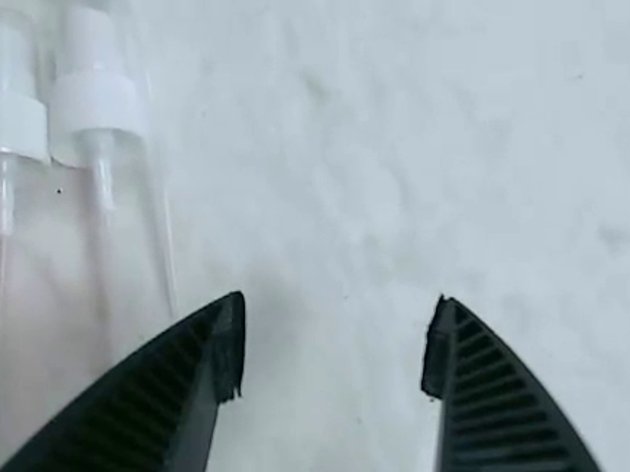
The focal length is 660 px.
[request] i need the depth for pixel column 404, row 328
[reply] 7.1 inches.
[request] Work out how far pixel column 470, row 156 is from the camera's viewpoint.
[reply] 7.6 inches.
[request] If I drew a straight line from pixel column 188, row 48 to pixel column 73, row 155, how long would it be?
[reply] 1.9 inches.
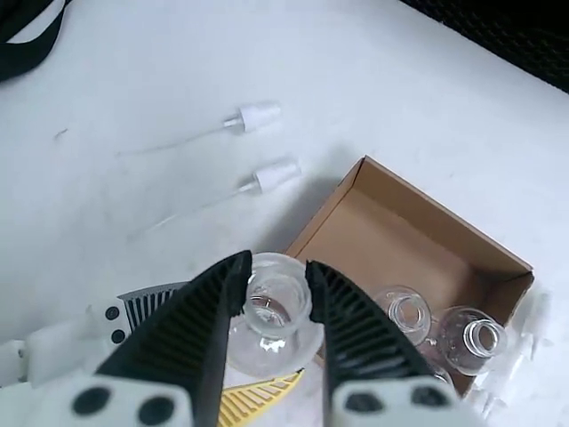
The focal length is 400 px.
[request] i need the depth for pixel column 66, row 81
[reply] 16.0 inches.
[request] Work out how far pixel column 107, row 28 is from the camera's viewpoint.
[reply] 17.0 inches.
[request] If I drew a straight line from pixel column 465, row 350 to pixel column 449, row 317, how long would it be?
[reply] 1.4 inches.
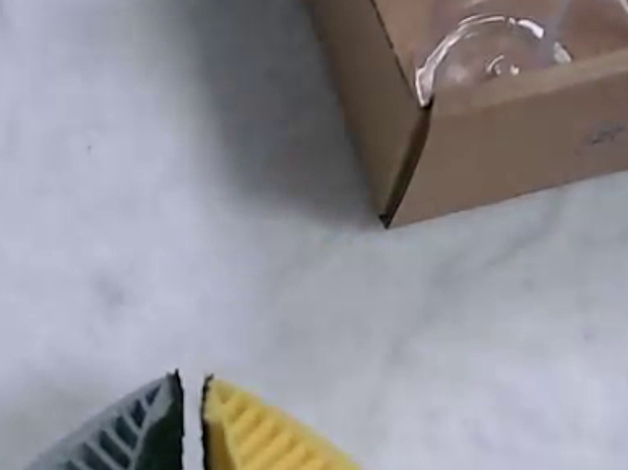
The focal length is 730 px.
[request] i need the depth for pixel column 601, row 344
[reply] 7.0 inches.
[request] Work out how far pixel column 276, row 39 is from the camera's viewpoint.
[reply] 8.0 inches.
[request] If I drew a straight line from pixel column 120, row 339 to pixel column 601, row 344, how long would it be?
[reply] 4.5 inches.
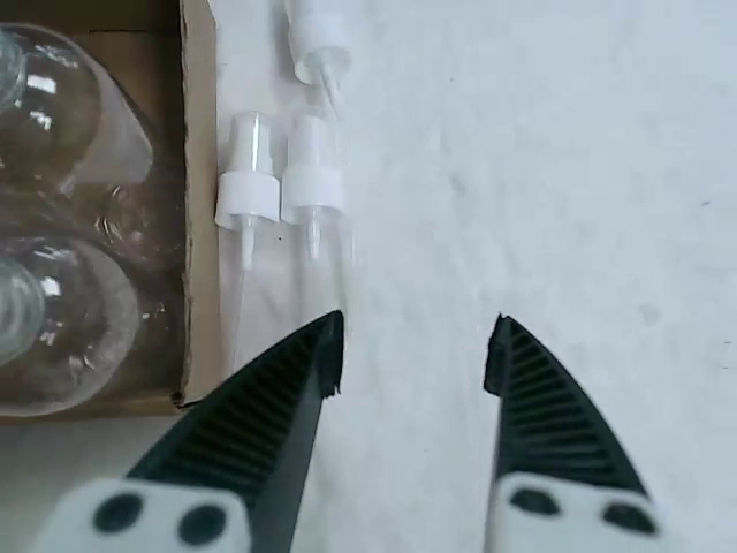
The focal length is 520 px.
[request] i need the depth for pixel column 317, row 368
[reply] 4.9 inches.
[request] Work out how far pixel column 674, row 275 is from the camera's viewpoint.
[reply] 8.5 inches.
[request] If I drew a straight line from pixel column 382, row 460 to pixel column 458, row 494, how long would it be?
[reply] 1.2 inches.
